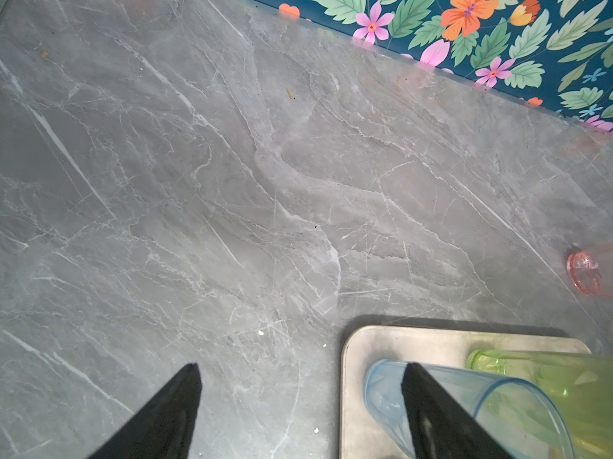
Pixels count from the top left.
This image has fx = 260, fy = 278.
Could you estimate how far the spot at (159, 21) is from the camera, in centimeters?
around 31.9 cm
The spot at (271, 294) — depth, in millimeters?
around 275 mm
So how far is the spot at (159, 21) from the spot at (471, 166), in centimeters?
around 47.3 cm
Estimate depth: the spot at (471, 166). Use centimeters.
around 40.9 cm
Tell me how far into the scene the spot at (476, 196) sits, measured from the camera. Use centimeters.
around 39.6 cm
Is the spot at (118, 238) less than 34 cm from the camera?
yes
